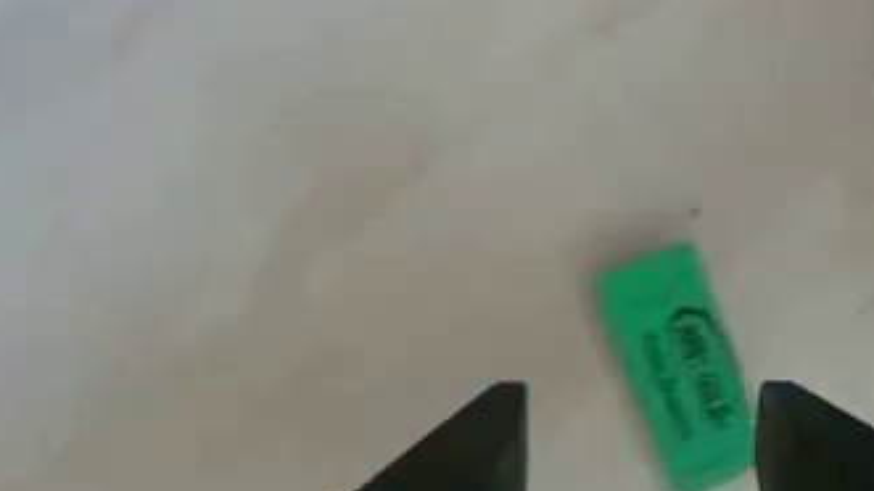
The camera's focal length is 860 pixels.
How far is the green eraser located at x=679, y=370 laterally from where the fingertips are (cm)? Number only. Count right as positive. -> +1.6
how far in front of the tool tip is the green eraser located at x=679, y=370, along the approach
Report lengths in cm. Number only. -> 4.8
